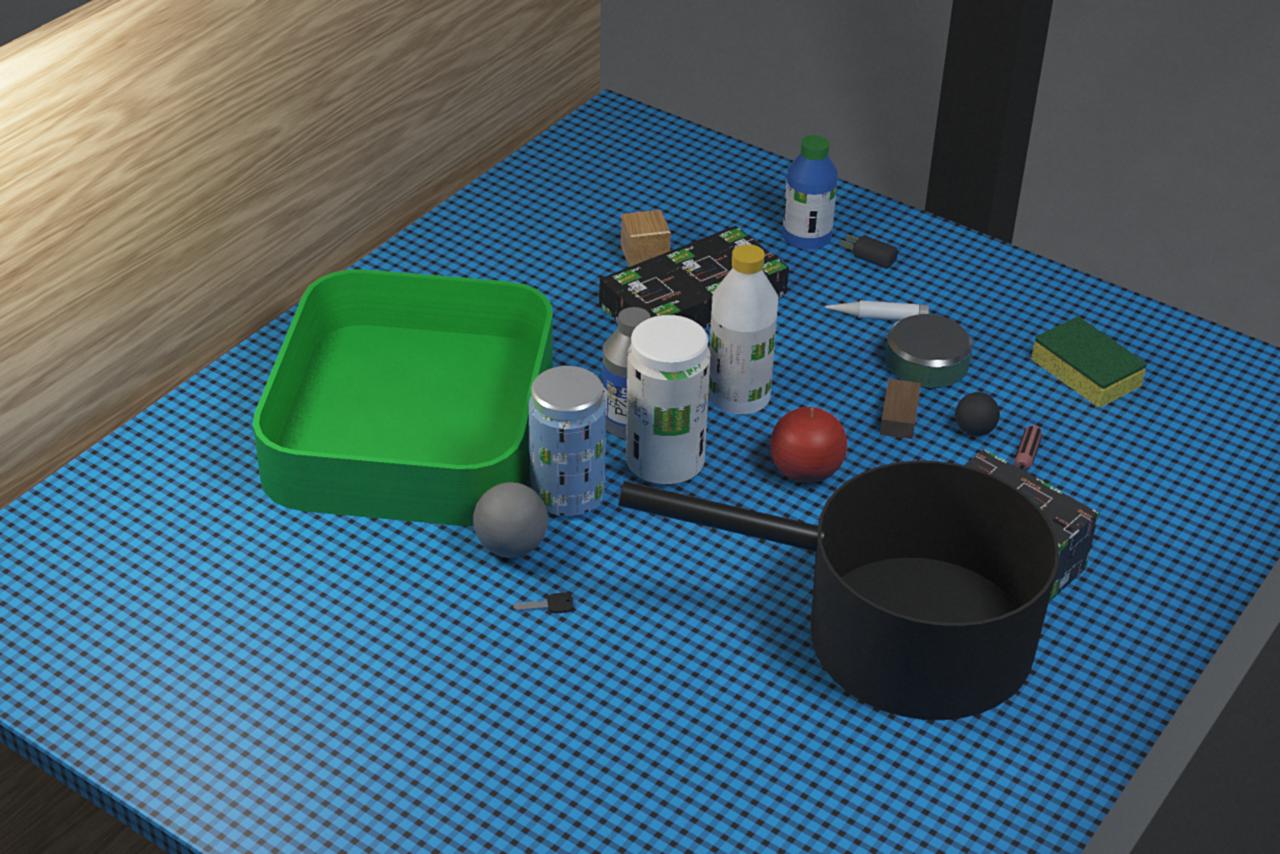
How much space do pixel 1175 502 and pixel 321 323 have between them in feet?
2.805

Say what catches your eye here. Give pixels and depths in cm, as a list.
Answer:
- can [928,350]: 199.2 cm
- sponge [1088,361]: 199.2 cm

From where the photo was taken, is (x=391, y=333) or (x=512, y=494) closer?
(x=512, y=494)

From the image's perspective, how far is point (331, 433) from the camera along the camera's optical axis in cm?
192.5

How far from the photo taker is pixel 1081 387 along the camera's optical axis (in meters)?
1.991

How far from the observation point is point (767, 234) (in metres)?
2.203

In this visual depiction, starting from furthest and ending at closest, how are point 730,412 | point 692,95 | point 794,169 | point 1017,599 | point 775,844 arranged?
point 692,95, point 794,169, point 730,412, point 1017,599, point 775,844

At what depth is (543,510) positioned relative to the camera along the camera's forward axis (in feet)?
5.841

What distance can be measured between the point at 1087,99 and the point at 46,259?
293.8cm

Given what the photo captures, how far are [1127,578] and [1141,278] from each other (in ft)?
6.803

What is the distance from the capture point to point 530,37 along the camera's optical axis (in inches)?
90.10

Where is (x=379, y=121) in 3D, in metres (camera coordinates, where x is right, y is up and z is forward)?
(-0.274, 0.322, 2.114)

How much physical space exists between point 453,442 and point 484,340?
6.37 inches

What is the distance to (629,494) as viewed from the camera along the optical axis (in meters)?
1.660

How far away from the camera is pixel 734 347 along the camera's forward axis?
6.279ft

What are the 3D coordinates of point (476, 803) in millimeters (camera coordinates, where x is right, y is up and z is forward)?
(-129, -298, 1587)

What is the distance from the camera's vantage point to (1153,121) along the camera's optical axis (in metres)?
4.202

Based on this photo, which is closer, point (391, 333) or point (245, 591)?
point (245, 591)
